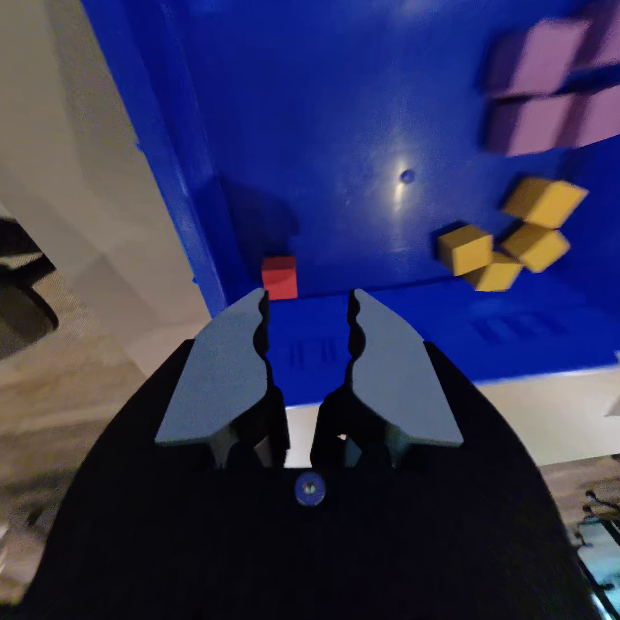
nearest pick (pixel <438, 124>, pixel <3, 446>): pixel <438, 124>
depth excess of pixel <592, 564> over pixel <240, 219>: 3470 mm
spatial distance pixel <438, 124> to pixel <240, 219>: 147 mm
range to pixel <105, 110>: 154 mm
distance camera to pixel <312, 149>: 171 mm
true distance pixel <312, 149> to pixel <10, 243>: 482 mm
